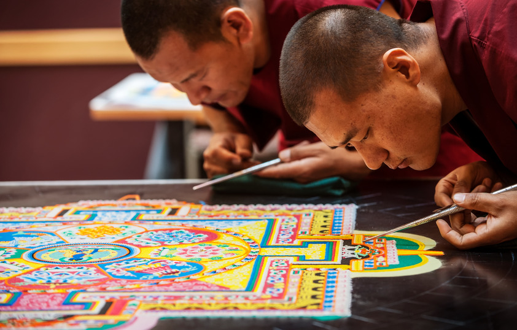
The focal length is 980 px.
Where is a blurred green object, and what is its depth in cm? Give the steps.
Location: (284, 186)
Edge pixels: (212, 186), (353, 187)
Size in pixels = √((353 − 212)² + (187 − 186)²) = 141 px
Real size ≈ 23.0 cm
Depth = focal length × real size ÷ size in pixels = 980 × 23.0 ÷ 141 = 159.9 cm
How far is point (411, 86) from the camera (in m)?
1.308
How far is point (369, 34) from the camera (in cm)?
129.9
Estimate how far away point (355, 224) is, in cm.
141.9
